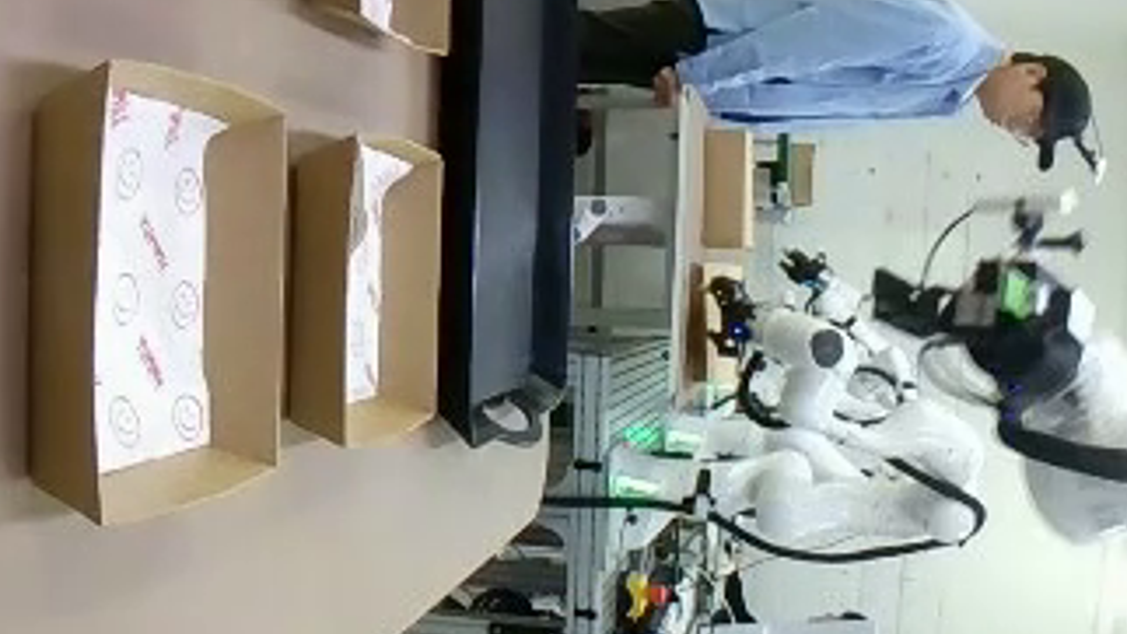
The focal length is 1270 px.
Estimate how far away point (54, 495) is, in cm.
41.2
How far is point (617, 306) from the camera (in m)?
3.02
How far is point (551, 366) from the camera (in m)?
1.02
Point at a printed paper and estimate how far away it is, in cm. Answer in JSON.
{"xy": [152, 397], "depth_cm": 45.7}
